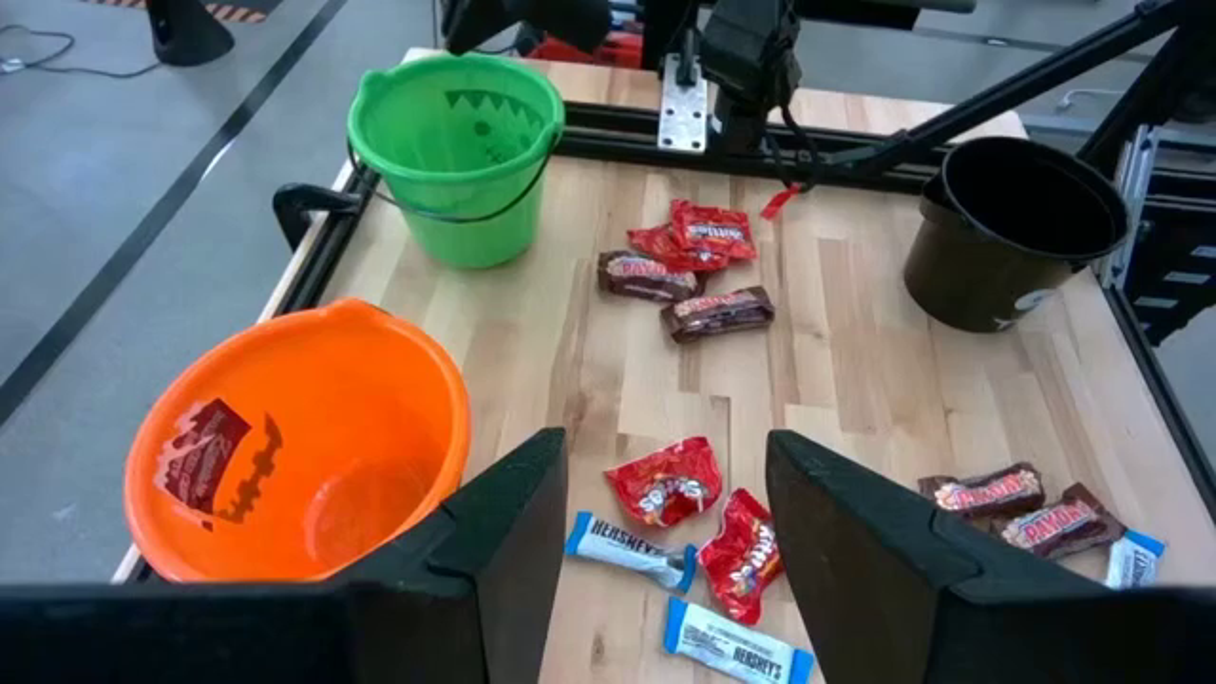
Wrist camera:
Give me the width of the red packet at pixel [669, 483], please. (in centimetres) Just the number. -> 5.1
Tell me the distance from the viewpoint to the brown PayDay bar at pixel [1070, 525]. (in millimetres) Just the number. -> 426
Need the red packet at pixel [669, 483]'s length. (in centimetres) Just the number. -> 7.5
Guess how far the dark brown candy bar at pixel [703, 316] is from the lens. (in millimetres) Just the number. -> 520
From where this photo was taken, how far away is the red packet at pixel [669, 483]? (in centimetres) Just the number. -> 43.6
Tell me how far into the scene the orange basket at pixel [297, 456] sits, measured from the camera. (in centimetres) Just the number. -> 40.7
